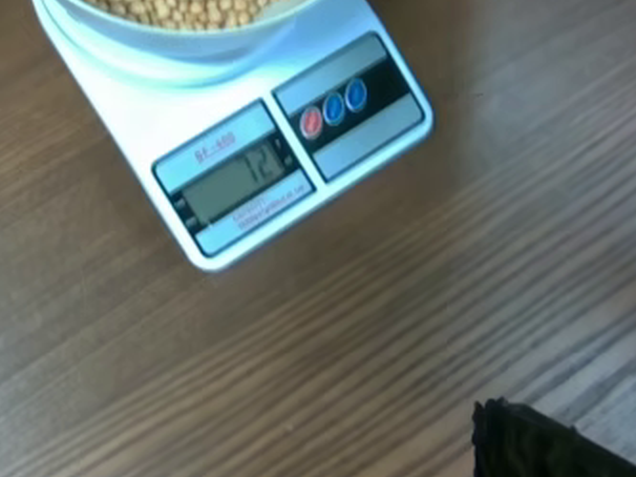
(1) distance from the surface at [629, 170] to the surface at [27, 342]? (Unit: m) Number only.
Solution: 0.350
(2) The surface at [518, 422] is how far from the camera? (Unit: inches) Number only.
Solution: 3.9
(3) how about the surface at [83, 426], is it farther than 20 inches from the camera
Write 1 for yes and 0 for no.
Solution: 0
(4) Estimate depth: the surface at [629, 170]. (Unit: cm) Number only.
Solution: 39.5
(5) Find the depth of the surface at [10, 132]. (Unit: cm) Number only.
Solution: 29.8
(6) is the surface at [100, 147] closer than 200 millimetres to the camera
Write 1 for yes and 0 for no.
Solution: 0
